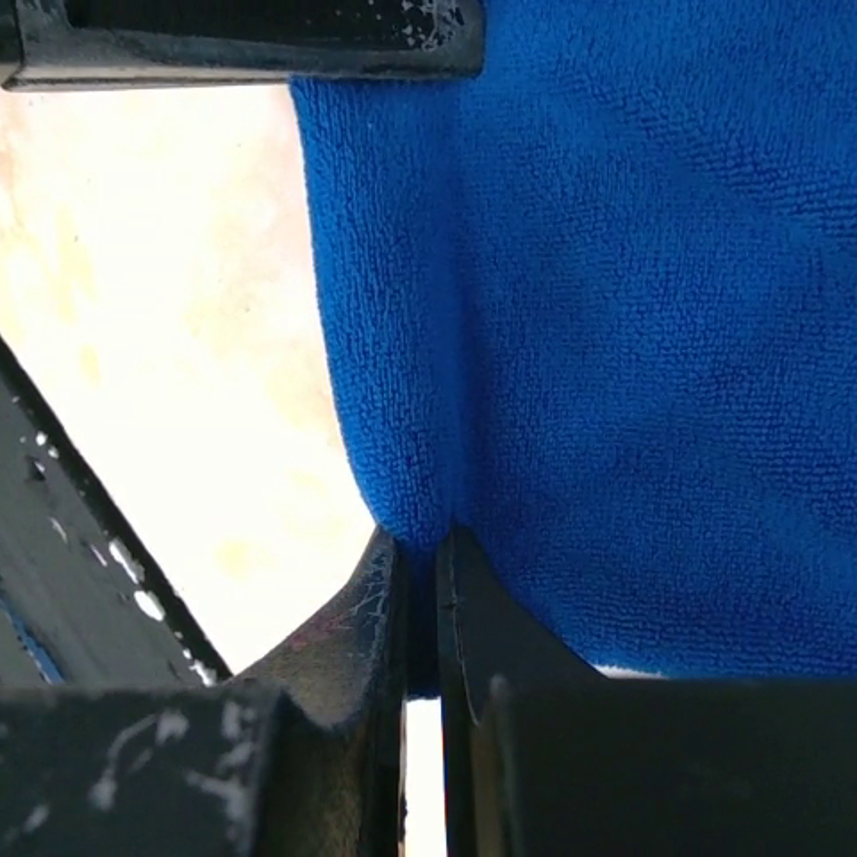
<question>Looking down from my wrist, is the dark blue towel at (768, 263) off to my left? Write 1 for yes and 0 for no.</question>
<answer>0</answer>
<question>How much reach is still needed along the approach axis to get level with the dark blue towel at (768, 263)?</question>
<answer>23 millimetres.</answer>
